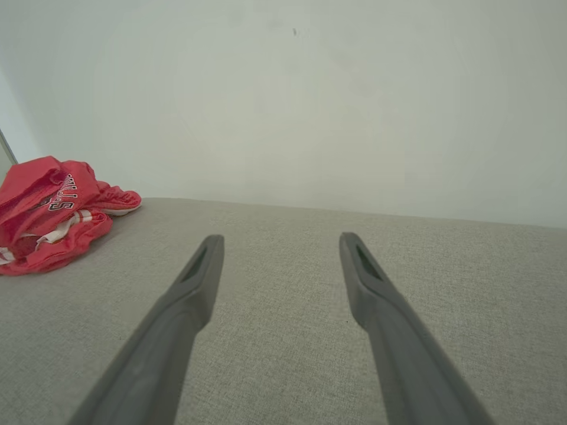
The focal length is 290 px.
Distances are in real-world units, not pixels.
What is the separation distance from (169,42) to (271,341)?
2.050 ft

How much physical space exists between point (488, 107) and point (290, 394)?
456 millimetres

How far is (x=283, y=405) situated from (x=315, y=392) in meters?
0.02

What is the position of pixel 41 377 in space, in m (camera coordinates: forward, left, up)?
(0.214, 0.189, -0.129)

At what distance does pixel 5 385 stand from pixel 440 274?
1.215 feet

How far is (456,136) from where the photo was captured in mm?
440

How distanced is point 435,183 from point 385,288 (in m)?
0.46

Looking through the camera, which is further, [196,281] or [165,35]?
[165,35]

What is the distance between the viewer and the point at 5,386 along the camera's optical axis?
213 mm

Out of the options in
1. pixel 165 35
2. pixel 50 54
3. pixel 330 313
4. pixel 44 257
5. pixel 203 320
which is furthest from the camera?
pixel 50 54

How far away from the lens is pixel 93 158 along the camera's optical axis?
868 millimetres

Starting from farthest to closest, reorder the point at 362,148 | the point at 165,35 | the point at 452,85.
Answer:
the point at 165,35 → the point at 362,148 → the point at 452,85

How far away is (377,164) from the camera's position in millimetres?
510

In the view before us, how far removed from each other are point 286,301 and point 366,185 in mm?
350

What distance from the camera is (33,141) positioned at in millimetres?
984

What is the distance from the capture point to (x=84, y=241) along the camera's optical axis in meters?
0.37

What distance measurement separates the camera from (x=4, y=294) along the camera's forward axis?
329 mm

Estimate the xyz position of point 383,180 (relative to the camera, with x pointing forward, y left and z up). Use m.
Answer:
(0.516, -0.178, 0.056)

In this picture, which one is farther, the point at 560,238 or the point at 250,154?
the point at 250,154

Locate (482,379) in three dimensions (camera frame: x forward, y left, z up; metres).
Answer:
(0.158, -0.119, -0.100)

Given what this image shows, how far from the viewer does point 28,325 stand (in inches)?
10.62

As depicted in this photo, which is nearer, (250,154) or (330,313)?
(330,313)

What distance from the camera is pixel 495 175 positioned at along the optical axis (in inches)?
17.12
